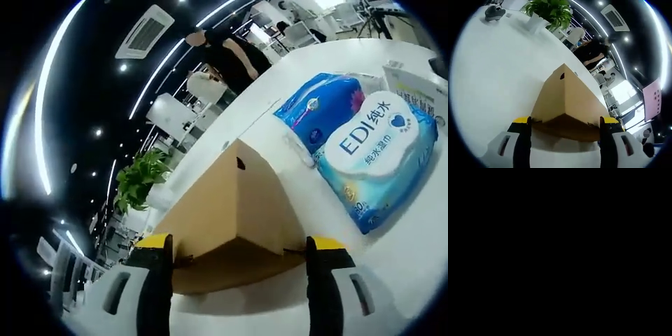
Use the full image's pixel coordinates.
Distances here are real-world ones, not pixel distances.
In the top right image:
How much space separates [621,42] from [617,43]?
0.346 metres

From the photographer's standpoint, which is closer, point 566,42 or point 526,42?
point 526,42

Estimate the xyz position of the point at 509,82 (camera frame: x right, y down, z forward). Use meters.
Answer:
(-0.128, -0.007, 0.139)

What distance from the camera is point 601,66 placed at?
338.4cm

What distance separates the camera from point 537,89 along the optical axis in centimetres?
19.8

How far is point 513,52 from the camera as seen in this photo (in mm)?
187

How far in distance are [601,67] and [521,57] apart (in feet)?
12.718

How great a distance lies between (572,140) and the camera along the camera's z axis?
17.5cm

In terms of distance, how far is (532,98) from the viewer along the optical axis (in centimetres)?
16.9

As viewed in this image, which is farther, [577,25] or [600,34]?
[577,25]

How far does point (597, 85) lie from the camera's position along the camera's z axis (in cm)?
108.2

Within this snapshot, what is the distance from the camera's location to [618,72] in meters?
4.974

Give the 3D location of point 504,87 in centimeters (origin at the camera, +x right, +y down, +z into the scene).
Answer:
(-13.0, 0.5, 12.3)

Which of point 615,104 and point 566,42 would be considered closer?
point 566,42

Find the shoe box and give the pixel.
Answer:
(568, 99)

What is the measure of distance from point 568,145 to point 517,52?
1.098 feet

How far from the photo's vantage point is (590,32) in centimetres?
475.8

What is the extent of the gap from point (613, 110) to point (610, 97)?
0.834 m
